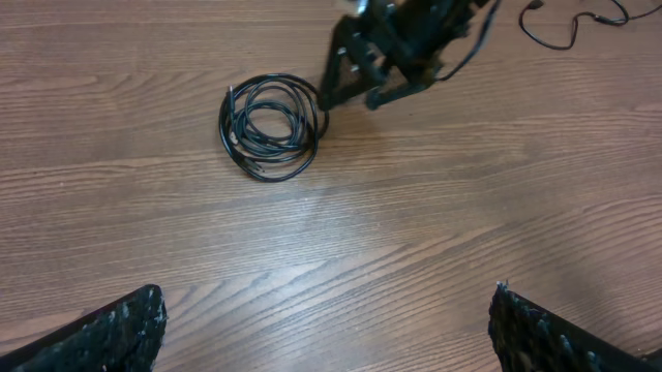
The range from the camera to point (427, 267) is 0.423 m.
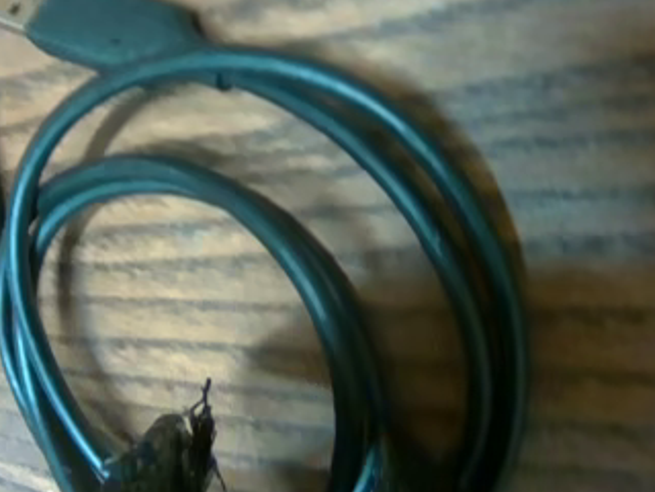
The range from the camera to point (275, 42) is 0.099 m.
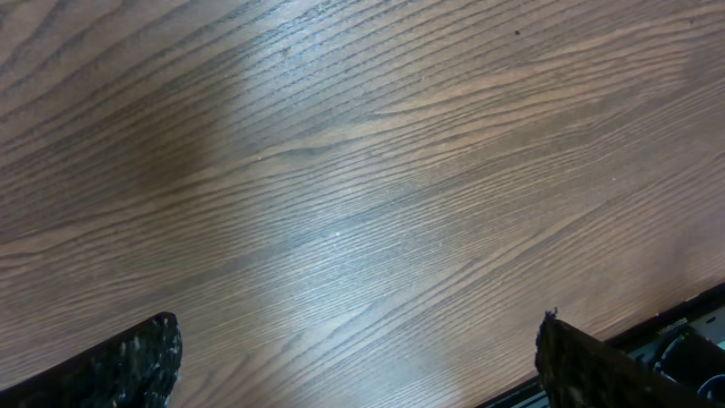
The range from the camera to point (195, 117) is 0.245 m.
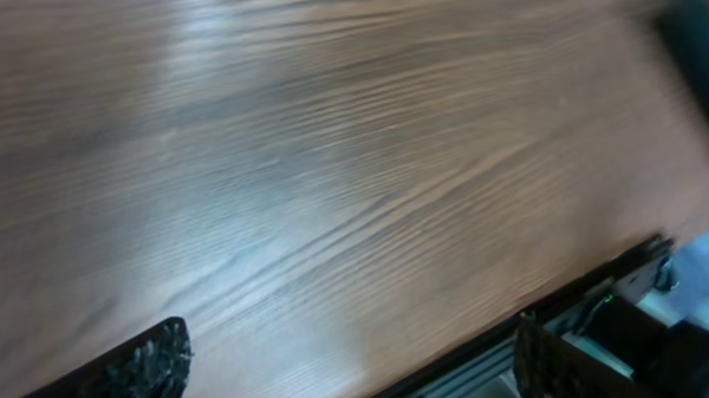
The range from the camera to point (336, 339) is 0.304 m.
